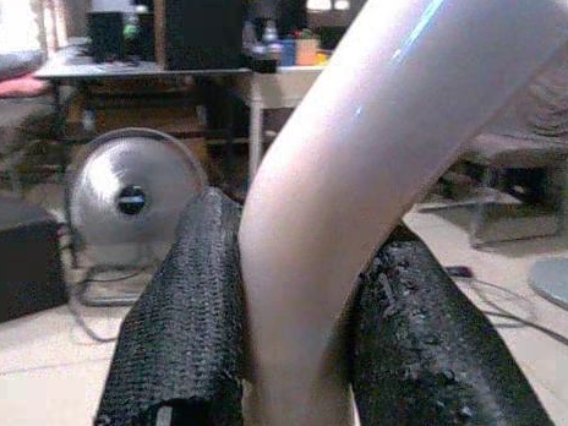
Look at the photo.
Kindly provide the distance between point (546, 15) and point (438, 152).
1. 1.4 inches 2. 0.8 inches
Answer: 2.
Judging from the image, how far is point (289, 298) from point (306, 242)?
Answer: 0.3 inches
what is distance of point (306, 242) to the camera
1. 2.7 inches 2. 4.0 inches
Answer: 1.
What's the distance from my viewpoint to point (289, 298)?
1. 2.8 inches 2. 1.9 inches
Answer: 1.
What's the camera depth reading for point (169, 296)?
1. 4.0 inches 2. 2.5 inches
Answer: 2.
